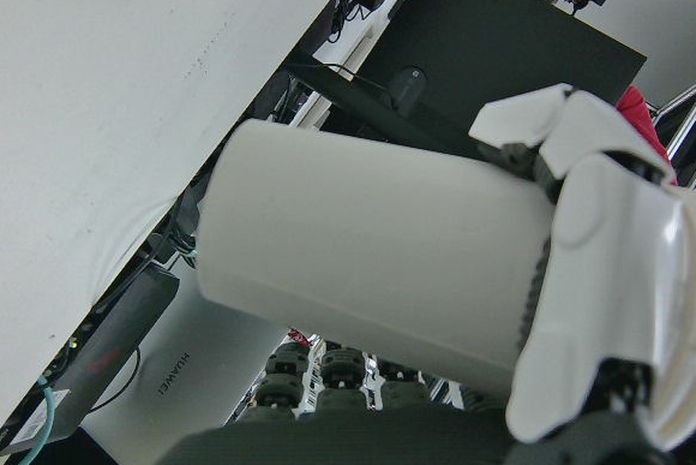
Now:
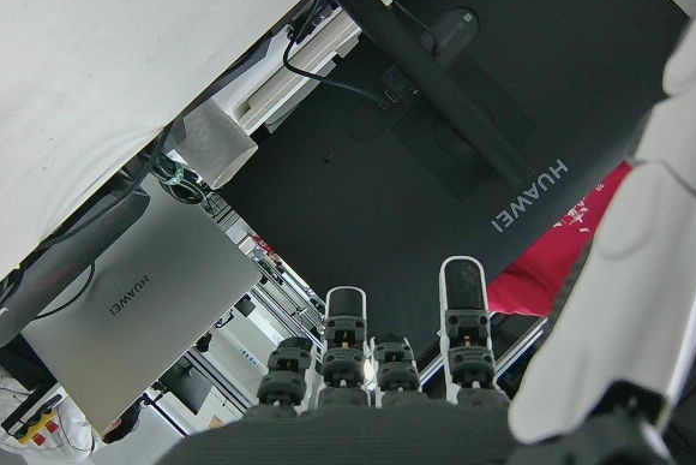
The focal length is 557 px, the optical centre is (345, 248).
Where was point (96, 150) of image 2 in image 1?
[127, 217]
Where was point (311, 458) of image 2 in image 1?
on the gripper
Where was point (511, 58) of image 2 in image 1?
[460, 97]
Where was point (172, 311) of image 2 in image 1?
[213, 380]
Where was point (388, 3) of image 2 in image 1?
[349, 78]
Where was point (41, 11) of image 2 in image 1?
[77, 97]
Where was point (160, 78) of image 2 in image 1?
[167, 151]
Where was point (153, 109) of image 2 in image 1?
[166, 180]
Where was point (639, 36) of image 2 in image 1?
[562, 56]
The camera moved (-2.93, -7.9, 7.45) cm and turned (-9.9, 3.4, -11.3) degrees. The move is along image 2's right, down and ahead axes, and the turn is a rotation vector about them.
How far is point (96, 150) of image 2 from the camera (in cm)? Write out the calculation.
Match in image 1: (127, 217)
Lens distortion: small
Corrected for the turn = (127, 217) rotated by (9.9, -3.4, 11.3) degrees = (101, 68)
Parallax in y = 68 - 150 = -82 px
Pixels from centre = 68 - 248 = -180 px
Depth = (focal length * move down - pixels from centre * move ahead) / parallax = (557 * (-7.9) - (-180) * 7.45) / (-82) = (-4400.3 - (-1341)) / (-82) = -3059.3 / (-82) = 37.3 cm
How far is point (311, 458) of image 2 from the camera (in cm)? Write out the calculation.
Match in image 1: it moves with the camera, so can't triangulate
Depth ≈ 8.6 cm
